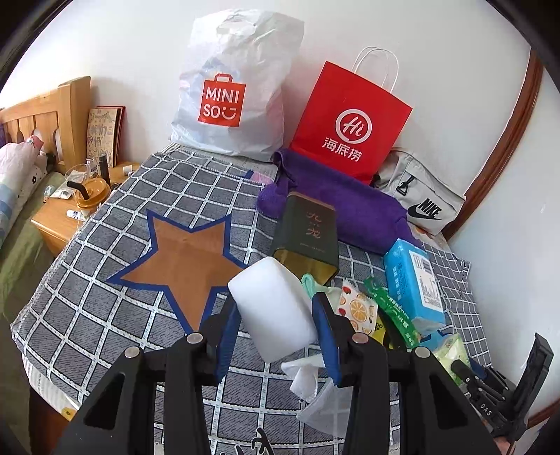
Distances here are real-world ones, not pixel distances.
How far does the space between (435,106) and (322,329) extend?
0.721m

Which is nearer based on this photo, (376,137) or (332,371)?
(332,371)

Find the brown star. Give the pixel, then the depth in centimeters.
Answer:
(185, 259), 24.9 centimeters

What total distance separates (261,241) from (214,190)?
13.0 cm

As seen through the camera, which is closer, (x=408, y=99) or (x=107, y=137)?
(x=408, y=99)

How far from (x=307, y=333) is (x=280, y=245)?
0.147 meters

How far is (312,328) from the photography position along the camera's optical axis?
97 mm

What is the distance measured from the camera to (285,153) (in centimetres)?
44.6

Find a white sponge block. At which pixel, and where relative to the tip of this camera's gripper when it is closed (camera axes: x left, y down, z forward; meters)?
(275, 308), offset (0.000, -0.003, -0.030)

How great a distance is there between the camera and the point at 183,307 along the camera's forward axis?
0.210 meters

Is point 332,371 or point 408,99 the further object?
point 408,99

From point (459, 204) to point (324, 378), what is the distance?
688 mm

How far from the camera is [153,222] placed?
0.262 meters

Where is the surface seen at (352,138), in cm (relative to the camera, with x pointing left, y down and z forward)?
(-17.6, -24.2, 43.5)

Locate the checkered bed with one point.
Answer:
(104,252)

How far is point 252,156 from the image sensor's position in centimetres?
43.9

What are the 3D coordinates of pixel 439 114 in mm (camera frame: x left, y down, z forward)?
(-501, -396, 429)

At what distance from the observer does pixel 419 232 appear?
21.32 inches

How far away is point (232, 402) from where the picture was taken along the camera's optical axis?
6.38 inches

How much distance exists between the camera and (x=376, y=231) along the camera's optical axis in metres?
0.433
